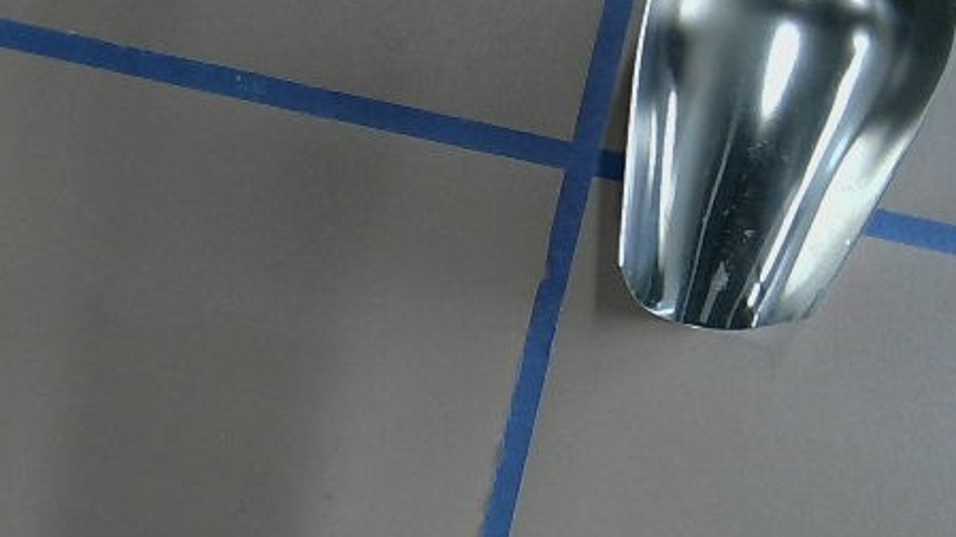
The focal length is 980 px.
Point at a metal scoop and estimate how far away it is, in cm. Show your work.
Location: (803, 11)
Edge pixels: (642, 31), (905, 148)
Size in the image = sqrt((905 - 642)^2 + (148 - 31)^2) = 288 px
Physical size ≈ 9.3 cm
Depth = focal length * physical size / size in the image = 980 * 9.3 / 288 = 31.6 cm
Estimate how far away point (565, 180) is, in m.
0.353
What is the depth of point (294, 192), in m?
0.355
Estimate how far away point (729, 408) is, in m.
0.355
